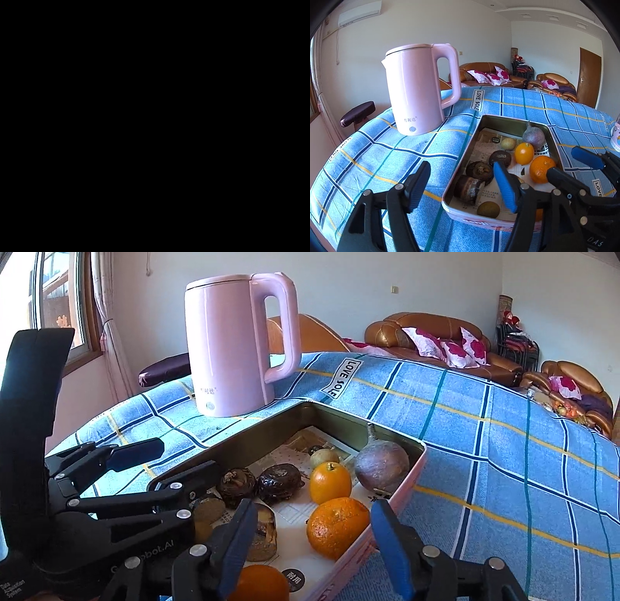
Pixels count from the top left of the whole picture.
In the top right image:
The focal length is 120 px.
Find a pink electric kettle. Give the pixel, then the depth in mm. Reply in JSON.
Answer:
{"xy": [418, 87], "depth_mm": 238}

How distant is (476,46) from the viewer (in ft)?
7.958

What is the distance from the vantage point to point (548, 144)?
0.626ft

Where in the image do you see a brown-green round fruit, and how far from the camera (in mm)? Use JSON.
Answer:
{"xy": [488, 209], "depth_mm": 112}

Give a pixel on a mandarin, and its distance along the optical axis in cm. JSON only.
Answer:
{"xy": [541, 168], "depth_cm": 13.8}

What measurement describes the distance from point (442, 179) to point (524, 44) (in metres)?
4.770

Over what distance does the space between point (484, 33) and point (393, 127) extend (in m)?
3.500

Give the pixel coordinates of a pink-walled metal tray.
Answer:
(480, 125)

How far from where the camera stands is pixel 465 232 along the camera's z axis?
0.105 metres

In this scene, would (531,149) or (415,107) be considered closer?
(531,149)

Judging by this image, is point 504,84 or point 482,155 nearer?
point 482,155

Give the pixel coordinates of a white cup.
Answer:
(616, 137)

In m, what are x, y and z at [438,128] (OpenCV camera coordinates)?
(-0.060, -0.010, 0.302)

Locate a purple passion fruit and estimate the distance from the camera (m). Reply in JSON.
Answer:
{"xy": [533, 135], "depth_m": 0.189}

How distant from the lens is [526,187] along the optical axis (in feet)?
0.241

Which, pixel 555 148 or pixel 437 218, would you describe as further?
pixel 555 148

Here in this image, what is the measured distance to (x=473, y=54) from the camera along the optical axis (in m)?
2.487

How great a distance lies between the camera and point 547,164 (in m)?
0.136

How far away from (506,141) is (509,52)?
4572 mm

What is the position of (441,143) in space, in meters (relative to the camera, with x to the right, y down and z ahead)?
(-0.041, 0.022, 0.240)

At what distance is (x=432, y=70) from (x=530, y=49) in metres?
4.510

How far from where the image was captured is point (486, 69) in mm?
2554

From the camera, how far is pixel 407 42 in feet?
4.857
